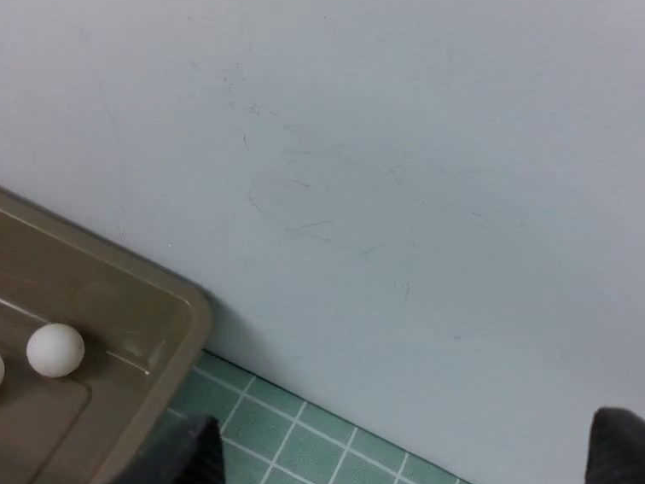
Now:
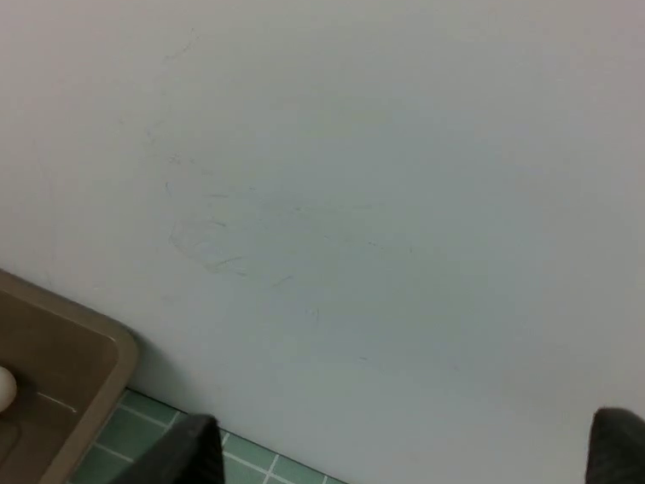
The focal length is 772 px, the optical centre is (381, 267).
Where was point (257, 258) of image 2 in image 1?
[345, 225]
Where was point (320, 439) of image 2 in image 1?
[404, 415]
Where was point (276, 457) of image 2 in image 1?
[355, 430]
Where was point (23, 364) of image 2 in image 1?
[94, 322]
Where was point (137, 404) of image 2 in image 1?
[213, 367]
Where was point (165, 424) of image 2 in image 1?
[240, 389]
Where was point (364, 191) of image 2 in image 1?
[476, 158]
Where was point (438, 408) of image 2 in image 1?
[541, 397]
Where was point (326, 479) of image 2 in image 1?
[407, 456]
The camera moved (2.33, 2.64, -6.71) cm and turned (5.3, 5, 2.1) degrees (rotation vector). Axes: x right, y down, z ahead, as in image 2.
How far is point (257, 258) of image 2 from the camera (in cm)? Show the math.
Match in image 1: (345, 225)
Lens distortion: small
Without the rotation = (345, 225) rotated by (-5.3, -5, -2.1) degrees = (277, 299)
Disparity in y = 299 − 258 = 41 px
Pixels from centre = 299 − 267 = 32 px
Depth = (focal length × move down − pixels from centre × move ahead) ÷ disparity = (772 × 2.64 − 32 × (-6.71)) ÷ 41 = (2038.08 − (-214.72)) ÷ 41 = 2252.8 ÷ 41 = 54.9 cm
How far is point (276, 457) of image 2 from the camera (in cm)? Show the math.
Match in image 1: (355, 430)
Lens distortion: small
Without the rotation = (355, 430) rotated by (-5.3, -5, -2.1) degrees = (293, 510)
Disparity in y = 510 − 457 = 53 px
Pixels from centre = 510 − 267 = 243 px
Depth = (focal length × move down − pixels from centre × move ahead) ÷ disparity = (772 × 2.64 − 243 × (-6.71)) ÷ 53 = (2038.08 − (-1630.53)) ÷ 53 = 3668.61 ÷ 53 = 69.2 cm
